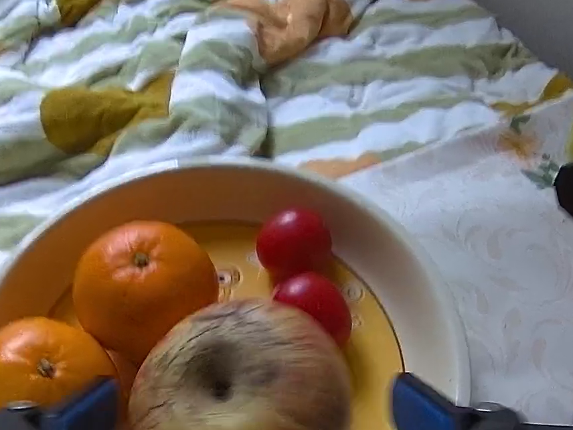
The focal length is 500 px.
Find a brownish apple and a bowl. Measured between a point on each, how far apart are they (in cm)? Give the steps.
Brownish apple: pixel (240, 400), depth ~ 12.9 cm
Bowl: pixel (404, 313), depth ~ 19.8 cm
Difference in the image plane ~ 6.7 cm
Depth difference = 19.8 - 12.9 = 6.9 cm
Total distance = sqrt(difference in the image plane**2 + depth difference**2) = sqrt(6.7**2 + 6.9**2) = 9.6 cm
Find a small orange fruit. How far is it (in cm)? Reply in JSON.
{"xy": [39, 361], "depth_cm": 15.0}
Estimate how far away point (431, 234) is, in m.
0.24
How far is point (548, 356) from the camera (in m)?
0.20
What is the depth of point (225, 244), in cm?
23.6
